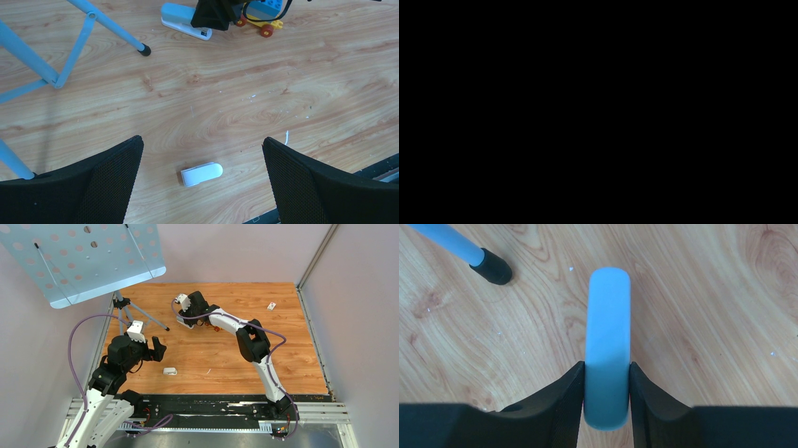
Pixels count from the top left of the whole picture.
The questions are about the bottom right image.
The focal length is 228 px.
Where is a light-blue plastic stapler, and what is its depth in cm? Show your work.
Position in the image: (607, 317)
Endpoints: (606, 431), (609, 267)
Span in pixels = √((609 - 606)² + (431 - 267)²) = 164 px
Real span ≈ 10.1 cm
Depth = focal length × real span / span in pixels = 228 × 10.1 / 164 = 14.0 cm
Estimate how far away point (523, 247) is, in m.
0.18
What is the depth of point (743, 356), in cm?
19.0
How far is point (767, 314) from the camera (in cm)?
18.9
